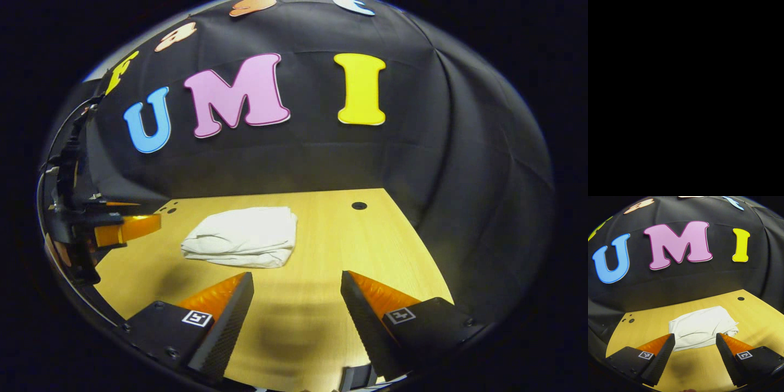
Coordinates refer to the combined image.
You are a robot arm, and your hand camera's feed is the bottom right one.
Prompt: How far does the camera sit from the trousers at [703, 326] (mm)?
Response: Maybe 384 mm.

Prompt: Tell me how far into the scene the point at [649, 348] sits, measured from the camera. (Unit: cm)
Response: It's about 8.3 cm away.

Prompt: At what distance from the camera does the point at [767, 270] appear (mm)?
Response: Estimated at 494 mm.

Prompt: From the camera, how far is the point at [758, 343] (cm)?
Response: It's 21.3 cm away.

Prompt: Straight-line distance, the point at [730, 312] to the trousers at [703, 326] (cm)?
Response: approx 19.9 cm

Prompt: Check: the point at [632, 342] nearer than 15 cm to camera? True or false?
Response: false

